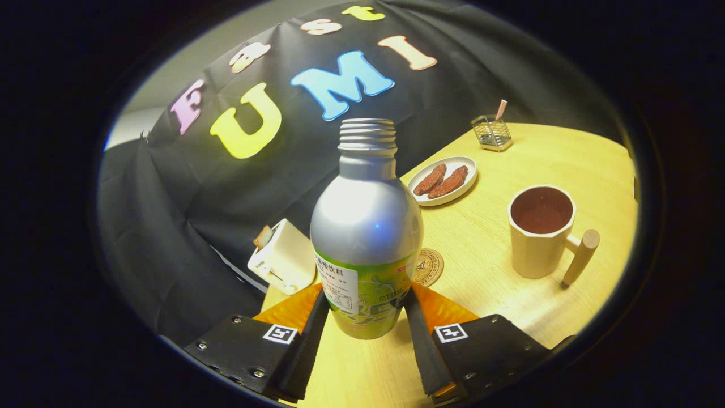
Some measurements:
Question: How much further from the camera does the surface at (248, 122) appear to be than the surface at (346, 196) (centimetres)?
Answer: ~43.1cm.

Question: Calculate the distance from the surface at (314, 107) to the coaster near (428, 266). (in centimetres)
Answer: ~66.4cm.

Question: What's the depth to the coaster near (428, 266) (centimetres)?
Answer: ~28.1cm.

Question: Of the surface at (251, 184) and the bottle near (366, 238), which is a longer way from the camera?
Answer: The surface at (251, 184).

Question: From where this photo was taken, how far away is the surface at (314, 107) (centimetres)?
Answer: ~55.0cm.

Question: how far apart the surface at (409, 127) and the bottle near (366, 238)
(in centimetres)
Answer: ~69.9cm.

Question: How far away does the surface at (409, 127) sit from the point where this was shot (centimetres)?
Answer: ~63.9cm.

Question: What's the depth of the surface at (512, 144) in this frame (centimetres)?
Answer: ~38.3cm.

